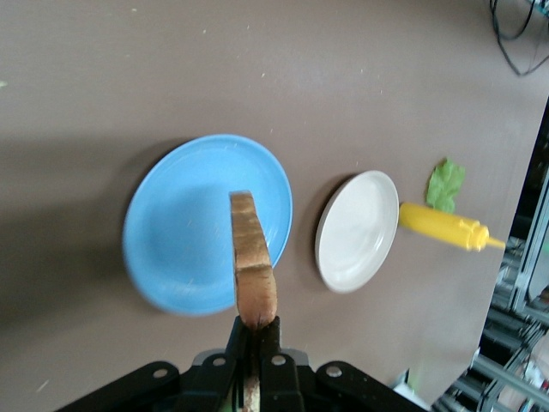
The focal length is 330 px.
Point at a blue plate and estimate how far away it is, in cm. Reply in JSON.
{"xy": [176, 236], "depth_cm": 34.7}
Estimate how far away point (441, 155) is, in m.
0.71
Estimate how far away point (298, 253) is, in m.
0.49
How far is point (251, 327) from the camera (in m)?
0.14
